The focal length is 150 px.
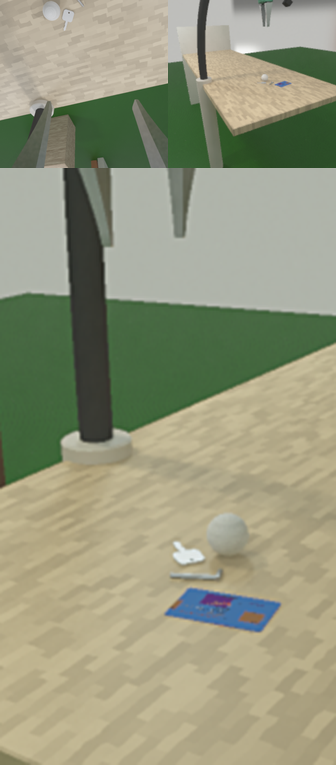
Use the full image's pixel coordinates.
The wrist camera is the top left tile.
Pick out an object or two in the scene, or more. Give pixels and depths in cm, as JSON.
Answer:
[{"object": "key", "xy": [67, 17], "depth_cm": 36.2}, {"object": "ball", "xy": [51, 10], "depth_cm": 31.8}]

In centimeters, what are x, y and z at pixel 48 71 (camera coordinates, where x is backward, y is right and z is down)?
(-46.5, -11.3, -3.8)

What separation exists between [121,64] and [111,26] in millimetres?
124

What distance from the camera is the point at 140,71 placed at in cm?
47.6

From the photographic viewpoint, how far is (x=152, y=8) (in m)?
0.361

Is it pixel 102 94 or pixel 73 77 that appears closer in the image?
pixel 73 77

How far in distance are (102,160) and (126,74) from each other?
82.93 inches

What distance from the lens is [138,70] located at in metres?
0.471

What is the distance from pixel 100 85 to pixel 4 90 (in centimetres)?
33.3

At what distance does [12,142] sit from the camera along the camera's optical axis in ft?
6.491

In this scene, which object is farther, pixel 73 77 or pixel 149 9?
pixel 73 77

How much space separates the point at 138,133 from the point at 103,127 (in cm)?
45.2

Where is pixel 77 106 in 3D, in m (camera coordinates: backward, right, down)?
(-1.546, -0.064, 0.229)

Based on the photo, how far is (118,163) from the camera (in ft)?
7.938

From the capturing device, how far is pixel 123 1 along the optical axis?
34.9 cm

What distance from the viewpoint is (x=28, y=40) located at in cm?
39.8

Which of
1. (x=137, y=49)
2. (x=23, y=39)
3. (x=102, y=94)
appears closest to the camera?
(x=23, y=39)

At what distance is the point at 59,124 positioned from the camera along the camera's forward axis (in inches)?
60.78
